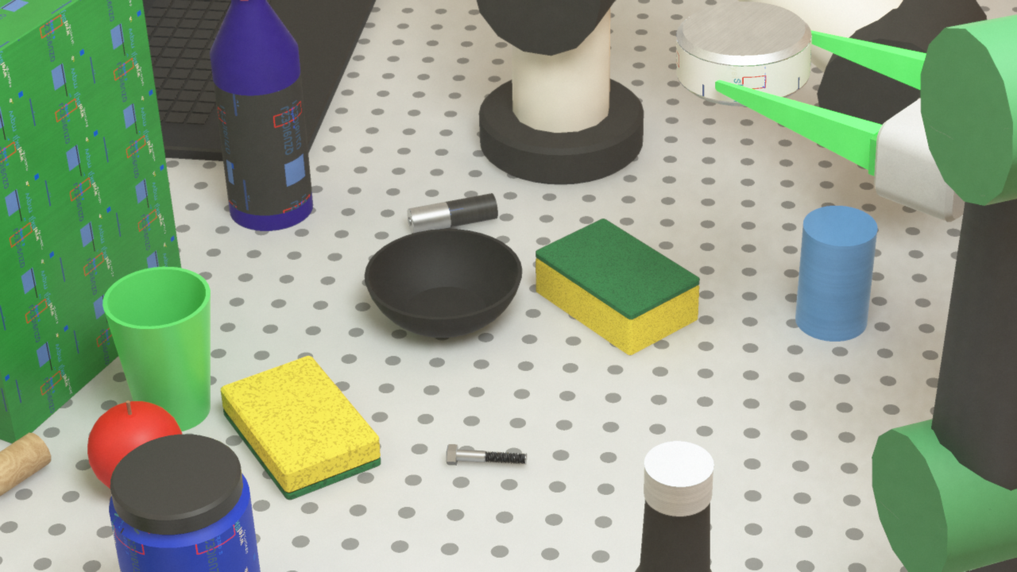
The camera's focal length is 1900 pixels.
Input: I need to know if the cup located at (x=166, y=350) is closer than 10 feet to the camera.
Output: Yes.
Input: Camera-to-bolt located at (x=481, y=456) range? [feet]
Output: 4.2 feet.
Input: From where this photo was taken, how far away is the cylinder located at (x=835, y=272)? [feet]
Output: 4.4 feet.
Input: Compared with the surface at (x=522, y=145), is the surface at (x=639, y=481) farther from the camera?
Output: No.
